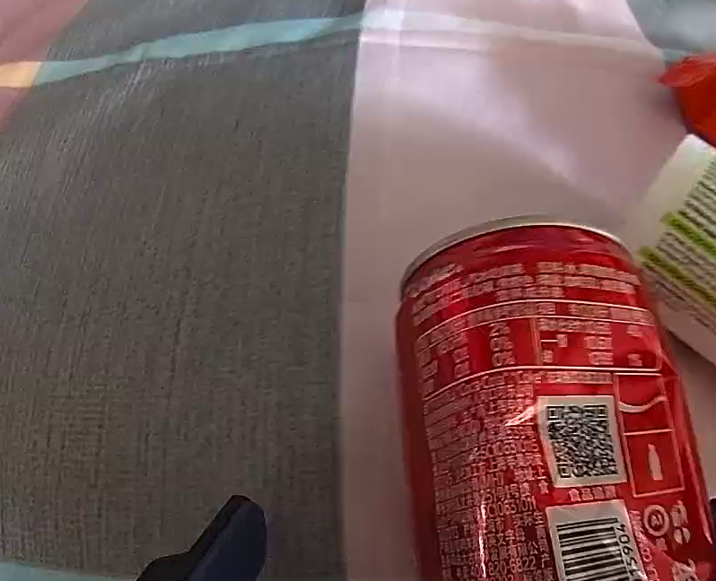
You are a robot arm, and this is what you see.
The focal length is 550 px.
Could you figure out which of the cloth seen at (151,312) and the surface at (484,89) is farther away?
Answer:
the surface at (484,89)
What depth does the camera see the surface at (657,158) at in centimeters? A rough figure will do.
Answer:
around 18 cm
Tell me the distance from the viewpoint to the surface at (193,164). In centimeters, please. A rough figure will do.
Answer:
around 18 cm
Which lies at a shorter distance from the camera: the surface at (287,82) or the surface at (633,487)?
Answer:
the surface at (633,487)
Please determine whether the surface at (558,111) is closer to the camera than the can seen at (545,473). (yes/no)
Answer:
no
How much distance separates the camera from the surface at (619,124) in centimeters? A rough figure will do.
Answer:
around 19 cm
